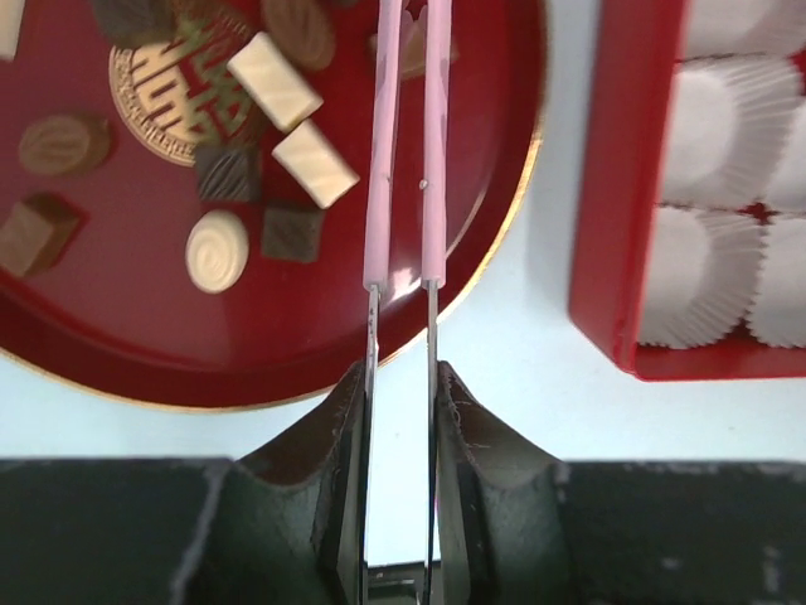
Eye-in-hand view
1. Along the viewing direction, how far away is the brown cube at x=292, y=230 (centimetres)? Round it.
22 cm.
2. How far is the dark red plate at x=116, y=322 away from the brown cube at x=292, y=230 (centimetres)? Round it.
11 cm.
